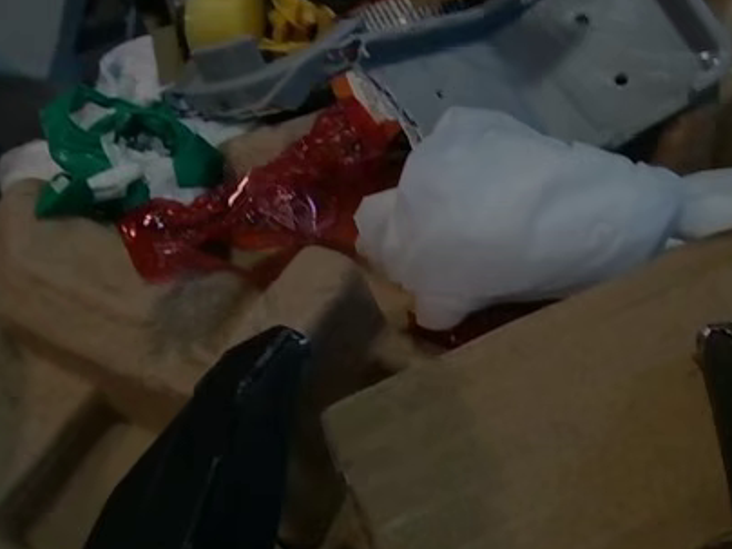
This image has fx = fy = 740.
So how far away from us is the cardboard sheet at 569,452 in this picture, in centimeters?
10.5
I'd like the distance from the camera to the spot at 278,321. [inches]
5.6
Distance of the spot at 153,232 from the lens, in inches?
6.9
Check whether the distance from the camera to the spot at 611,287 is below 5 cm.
nope
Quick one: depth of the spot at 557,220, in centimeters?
12.9
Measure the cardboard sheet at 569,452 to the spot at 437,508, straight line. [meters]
0.021
